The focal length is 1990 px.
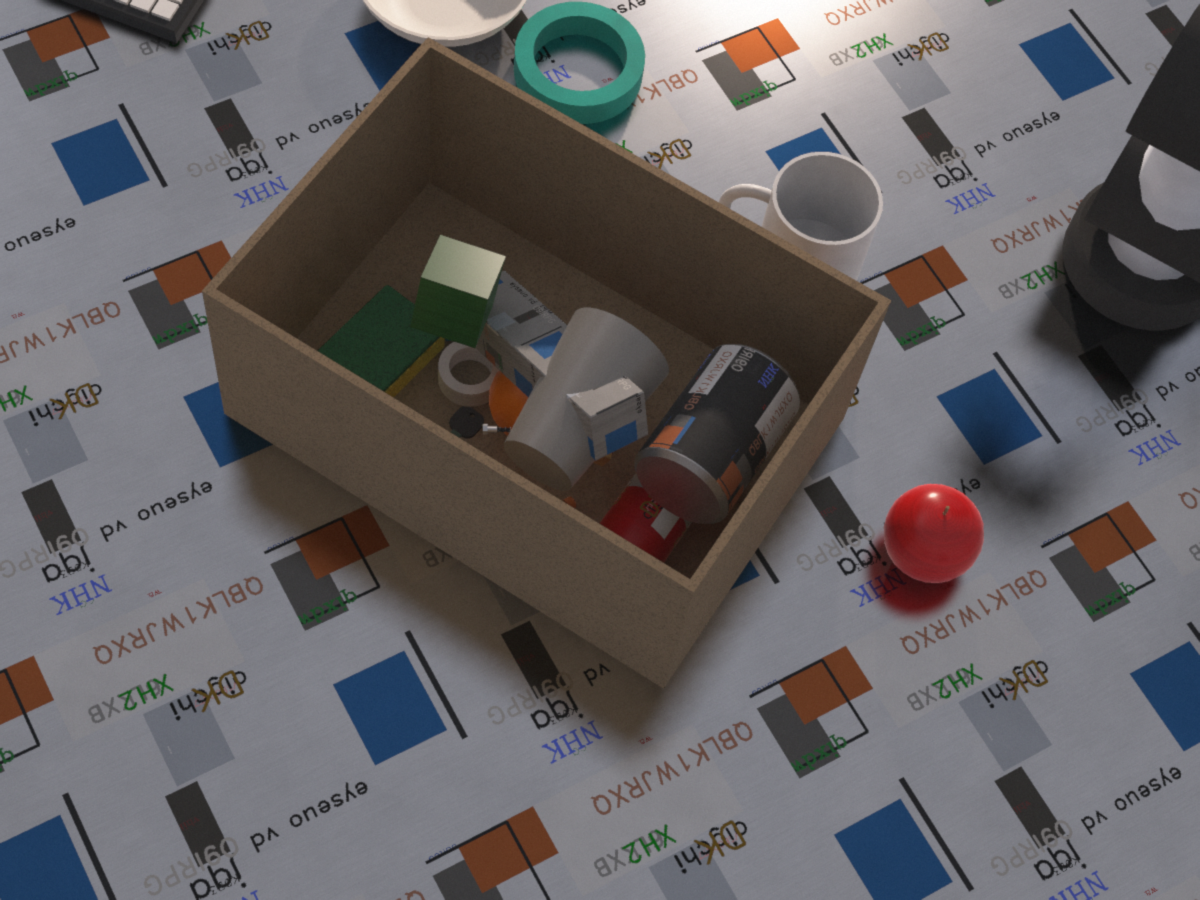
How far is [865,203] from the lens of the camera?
4.960 feet

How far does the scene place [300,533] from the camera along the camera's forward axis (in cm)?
141.6

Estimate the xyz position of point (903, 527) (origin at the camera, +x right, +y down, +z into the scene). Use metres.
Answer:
(0.213, 0.054, 1.397)

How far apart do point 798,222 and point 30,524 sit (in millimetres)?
628

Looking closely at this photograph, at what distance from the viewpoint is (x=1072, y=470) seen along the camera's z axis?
1491 mm

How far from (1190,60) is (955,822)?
529mm

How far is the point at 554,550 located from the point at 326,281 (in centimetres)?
30.9

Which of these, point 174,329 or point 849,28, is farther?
point 849,28

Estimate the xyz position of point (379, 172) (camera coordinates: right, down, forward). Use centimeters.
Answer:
(-16.1, -20.3, 145.4)

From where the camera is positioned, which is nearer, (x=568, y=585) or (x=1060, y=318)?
(x=568, y=585)

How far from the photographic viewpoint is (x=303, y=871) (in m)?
1.305

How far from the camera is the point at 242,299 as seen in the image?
1.355m

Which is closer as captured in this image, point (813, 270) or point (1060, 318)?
point (813, 270)

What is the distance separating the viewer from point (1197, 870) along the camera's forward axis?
4.447 ft

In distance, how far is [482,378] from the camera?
1482mm

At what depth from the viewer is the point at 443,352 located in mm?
1465

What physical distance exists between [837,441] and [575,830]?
360mm
